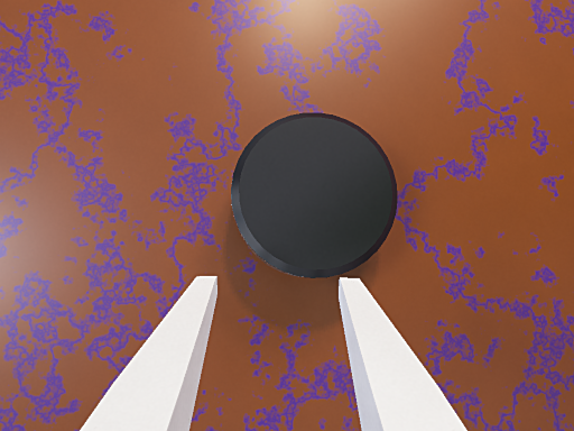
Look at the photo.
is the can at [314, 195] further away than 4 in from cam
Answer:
yes
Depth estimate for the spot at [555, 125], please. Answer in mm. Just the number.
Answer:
271
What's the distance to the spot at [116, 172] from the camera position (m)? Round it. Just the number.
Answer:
0.25
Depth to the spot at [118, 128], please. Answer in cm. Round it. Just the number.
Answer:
25
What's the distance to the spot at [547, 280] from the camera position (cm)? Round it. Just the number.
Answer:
26
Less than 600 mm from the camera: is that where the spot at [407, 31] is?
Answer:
yes
